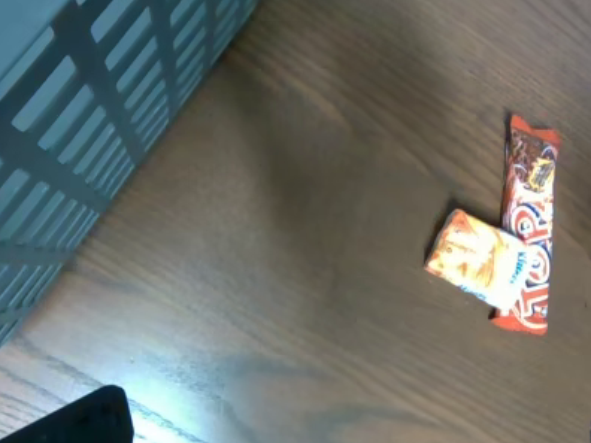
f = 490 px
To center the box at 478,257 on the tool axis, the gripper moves 0.091 m to the right and 0.102 m down.
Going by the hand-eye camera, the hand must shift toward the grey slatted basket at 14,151 up.
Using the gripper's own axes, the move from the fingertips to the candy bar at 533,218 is 0.144 m to the right, 0.086 m down and 0.299 m forward.
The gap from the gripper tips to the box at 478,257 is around 0.294 m.
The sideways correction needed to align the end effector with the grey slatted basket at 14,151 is 0.116 m to the left.
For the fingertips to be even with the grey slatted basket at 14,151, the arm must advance 0.087 m.
